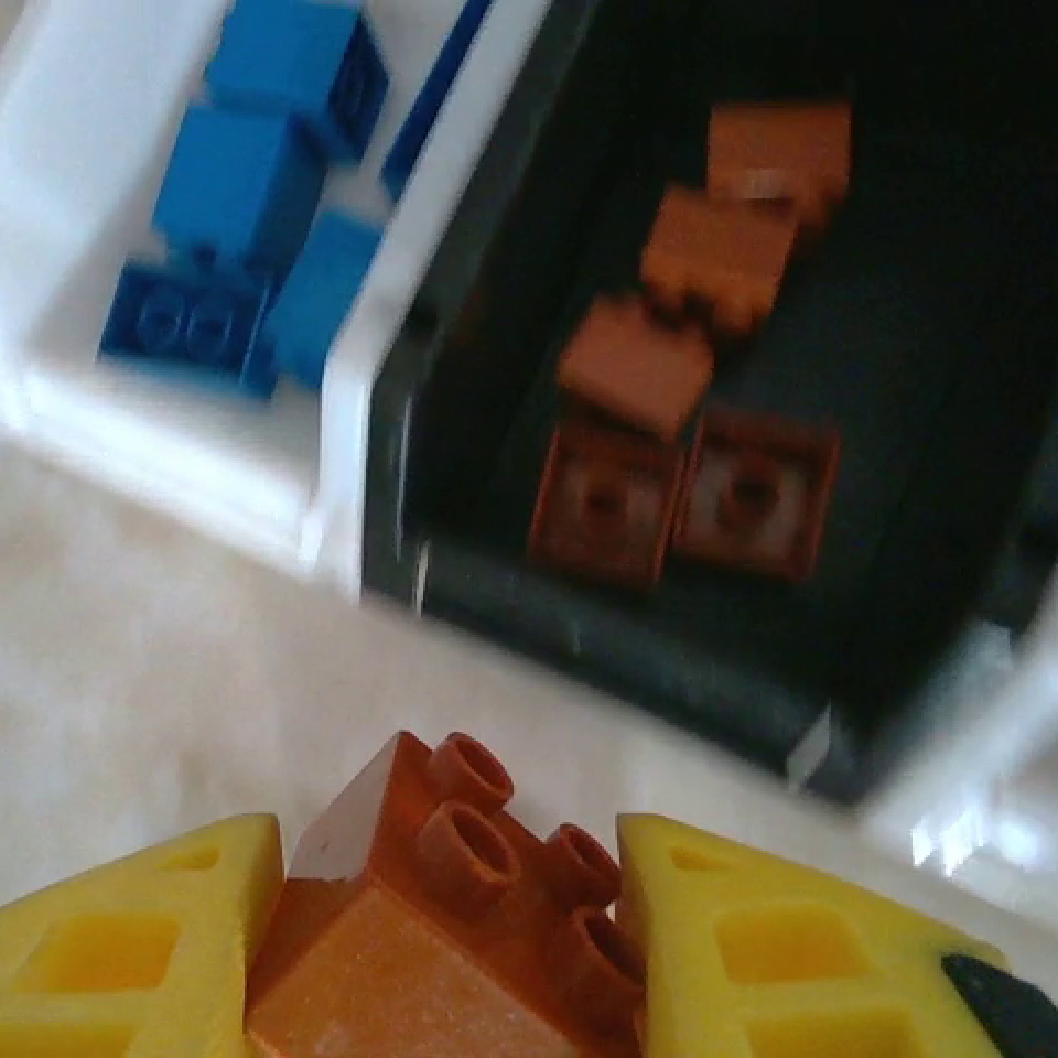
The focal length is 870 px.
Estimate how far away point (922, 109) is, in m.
0.209
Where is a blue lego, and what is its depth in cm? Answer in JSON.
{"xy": [303, 60], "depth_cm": 23.5}
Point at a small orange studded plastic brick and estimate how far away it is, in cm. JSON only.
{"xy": [435, 931], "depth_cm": 6.7}
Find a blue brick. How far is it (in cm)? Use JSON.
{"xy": [245, 177], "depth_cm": 23.4}
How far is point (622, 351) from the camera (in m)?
0.202
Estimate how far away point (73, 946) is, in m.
0.065
